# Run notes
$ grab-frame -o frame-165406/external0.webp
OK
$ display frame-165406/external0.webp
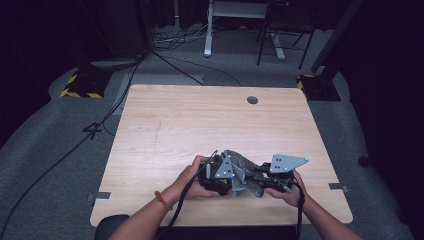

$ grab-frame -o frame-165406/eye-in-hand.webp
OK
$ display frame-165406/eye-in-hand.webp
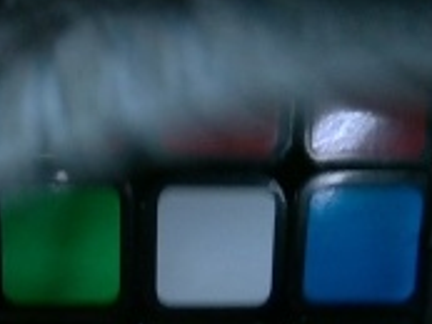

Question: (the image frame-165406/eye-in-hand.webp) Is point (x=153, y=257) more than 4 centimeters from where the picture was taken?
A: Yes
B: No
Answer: A

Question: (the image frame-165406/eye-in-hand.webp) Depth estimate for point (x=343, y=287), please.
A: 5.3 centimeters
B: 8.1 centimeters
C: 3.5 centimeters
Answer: B

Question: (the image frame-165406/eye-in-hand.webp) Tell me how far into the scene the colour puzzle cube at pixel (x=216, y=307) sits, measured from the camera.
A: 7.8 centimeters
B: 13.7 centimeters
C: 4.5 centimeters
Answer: A

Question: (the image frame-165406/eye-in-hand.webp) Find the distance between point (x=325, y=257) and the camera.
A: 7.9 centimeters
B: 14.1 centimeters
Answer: A

